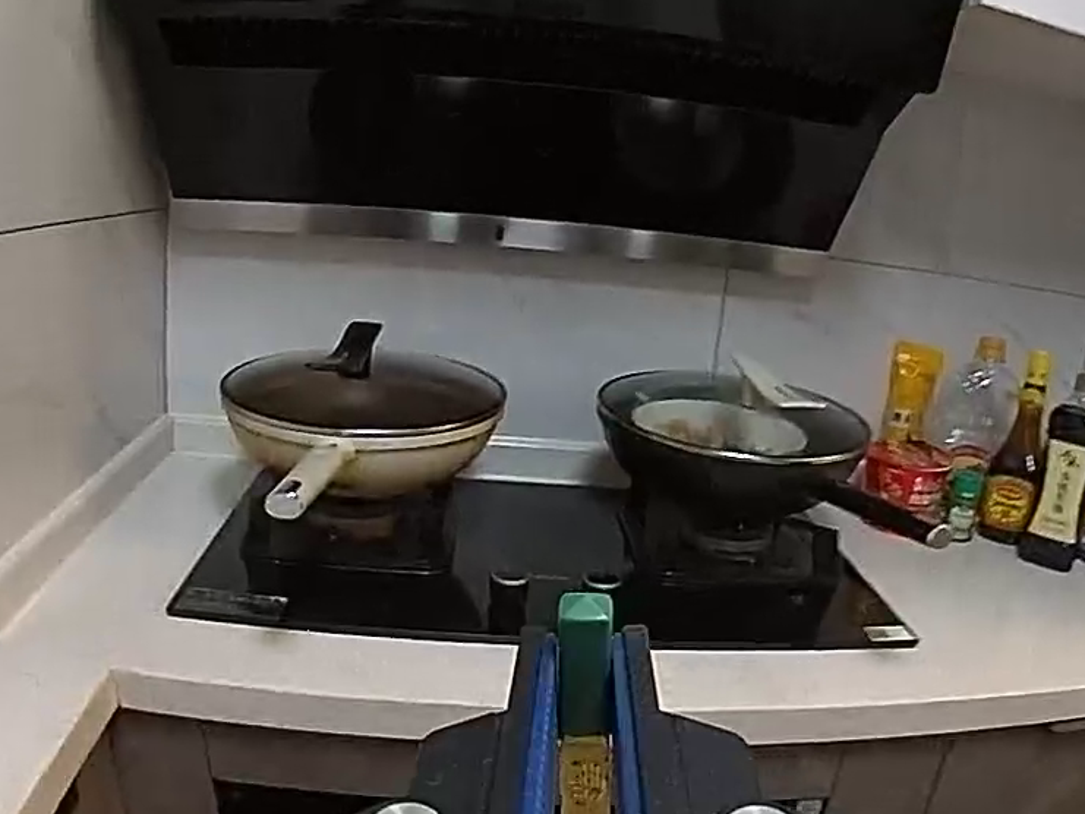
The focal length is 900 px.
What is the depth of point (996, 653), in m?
0.865
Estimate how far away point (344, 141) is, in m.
1.037
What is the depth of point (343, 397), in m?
0.913
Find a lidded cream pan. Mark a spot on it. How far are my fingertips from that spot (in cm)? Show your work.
Where the fingertips would meet: pixel (581, 649), depth ≈ 13.1 cm
Lidded cream pan: pixel (360, 415), depth ≈ 90.1 cm
Forward = object depth - fingertip depth = 90.1 - 13.1 = 77.0 cm
Right of the fingertips ≈ -22.6 cm
Down from the fingertips ≈ -3.4 cm
Distance = sqrt(forward^2 + right^2 + down^2) = sqrt(77.0^2 + (-22.6)^2 + (-3.4)^2) = 80.3 cm
